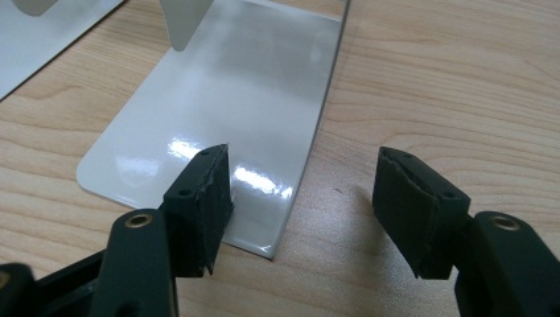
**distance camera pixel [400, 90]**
139 millimetres

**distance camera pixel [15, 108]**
130 millimetres

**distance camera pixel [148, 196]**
109 millimetres

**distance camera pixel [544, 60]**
153 millimetres

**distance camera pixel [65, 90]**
136 millimetres

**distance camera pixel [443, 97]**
138 millimetres

